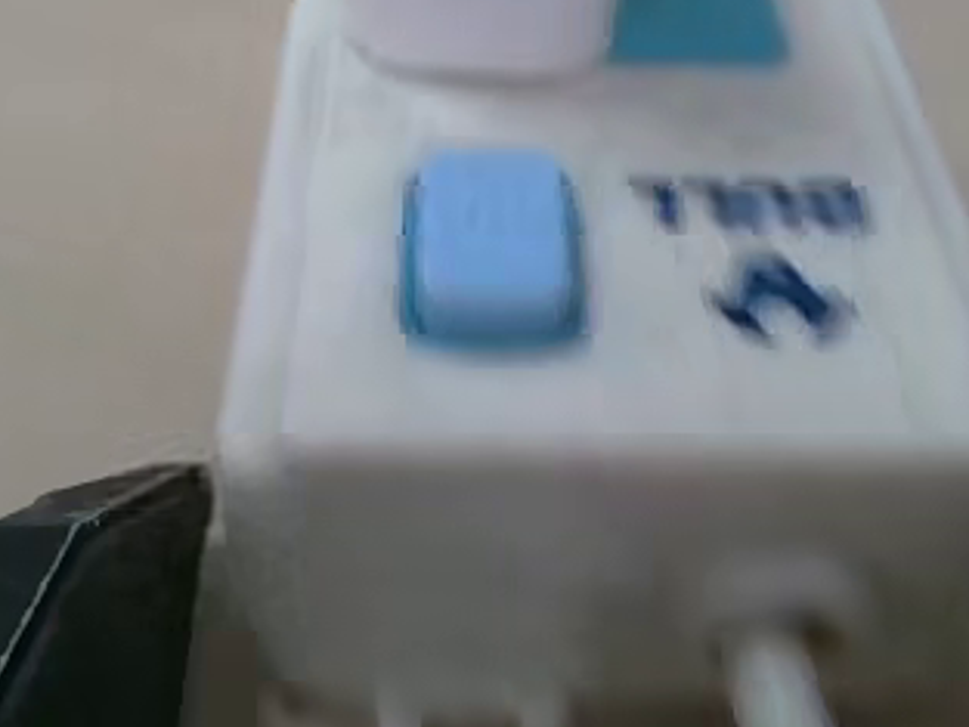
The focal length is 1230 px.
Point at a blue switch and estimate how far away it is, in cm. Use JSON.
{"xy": [490, 252], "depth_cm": 9.1}
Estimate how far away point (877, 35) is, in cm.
12.1
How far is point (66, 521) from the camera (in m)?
0.079
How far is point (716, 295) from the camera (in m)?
0.094
